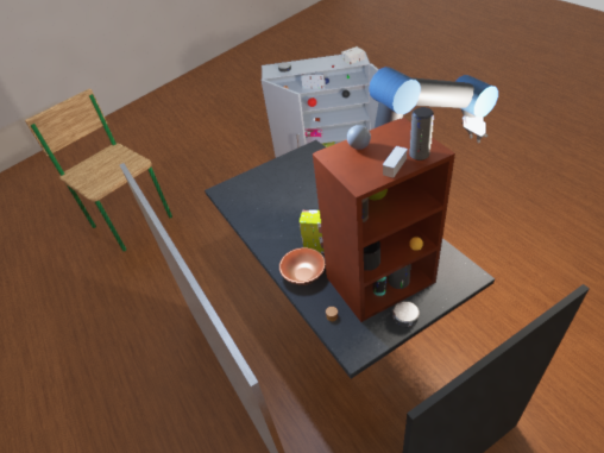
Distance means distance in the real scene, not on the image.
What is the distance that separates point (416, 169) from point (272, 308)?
1.520m

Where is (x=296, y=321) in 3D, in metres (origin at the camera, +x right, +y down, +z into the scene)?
(-0.028, 0.511, 2.447)

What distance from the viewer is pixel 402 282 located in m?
1.571

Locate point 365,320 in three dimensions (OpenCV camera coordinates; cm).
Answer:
(21.6, 31.9, 154.7)

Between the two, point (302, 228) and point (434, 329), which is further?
point (434, 329)

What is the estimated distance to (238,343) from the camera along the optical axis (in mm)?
2392

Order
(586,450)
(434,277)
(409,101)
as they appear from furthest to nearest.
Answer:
1. (586,450)
2. (434,277)
3. (409,101)

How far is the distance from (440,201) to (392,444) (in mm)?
1159

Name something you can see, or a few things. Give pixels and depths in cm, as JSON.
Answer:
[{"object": "ball", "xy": [358, 137], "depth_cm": 125.7}, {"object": "can", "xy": [421, 133], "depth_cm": 117.5}, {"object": "box", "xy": [312, 231], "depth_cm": 171.4}]

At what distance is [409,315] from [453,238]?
1.384m

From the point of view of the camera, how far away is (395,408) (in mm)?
2049

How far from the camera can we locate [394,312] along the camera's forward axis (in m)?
1.517

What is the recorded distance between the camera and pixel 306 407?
82.72 inches

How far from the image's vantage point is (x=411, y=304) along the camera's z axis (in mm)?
1528

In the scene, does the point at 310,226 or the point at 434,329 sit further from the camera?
the point at 434,329

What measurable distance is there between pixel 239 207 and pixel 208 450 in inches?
42.64

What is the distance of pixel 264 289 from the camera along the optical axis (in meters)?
2.630

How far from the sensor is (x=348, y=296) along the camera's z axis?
1.547 metres
